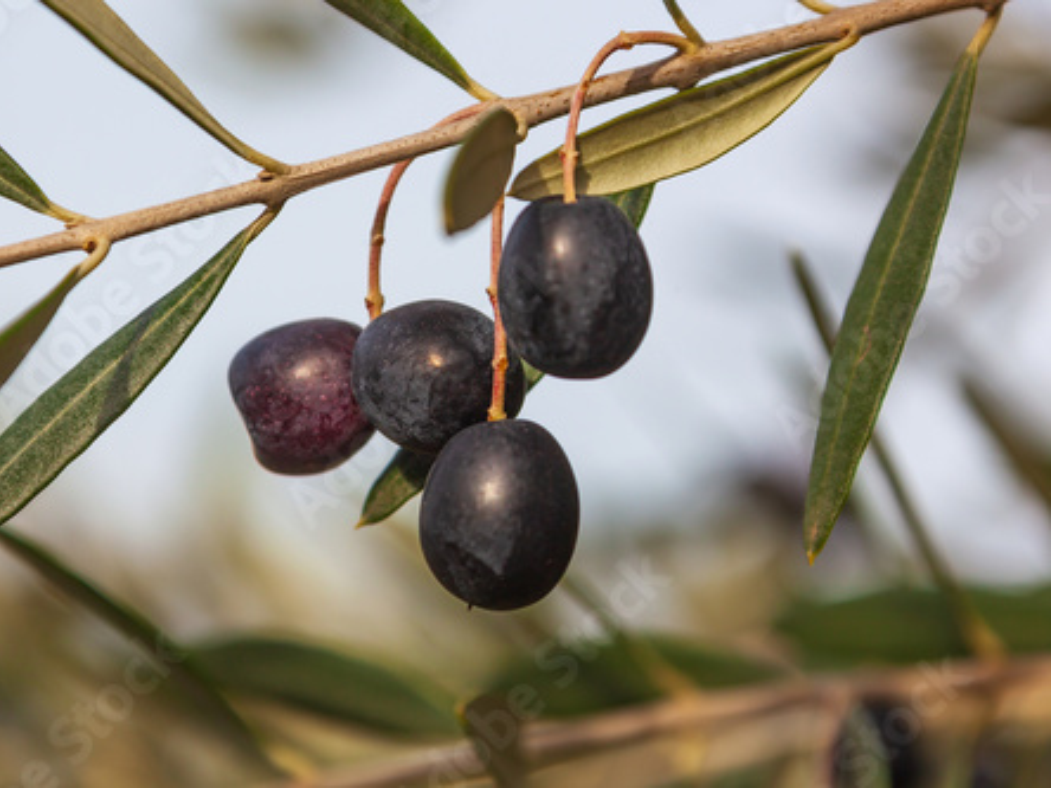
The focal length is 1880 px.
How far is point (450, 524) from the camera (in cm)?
20.6
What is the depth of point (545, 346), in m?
0.200
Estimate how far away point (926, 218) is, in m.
0.215
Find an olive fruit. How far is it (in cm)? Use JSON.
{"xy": [500, 514], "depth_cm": 20.4}
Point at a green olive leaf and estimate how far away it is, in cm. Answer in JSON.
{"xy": [886, 308], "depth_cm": 21.2}
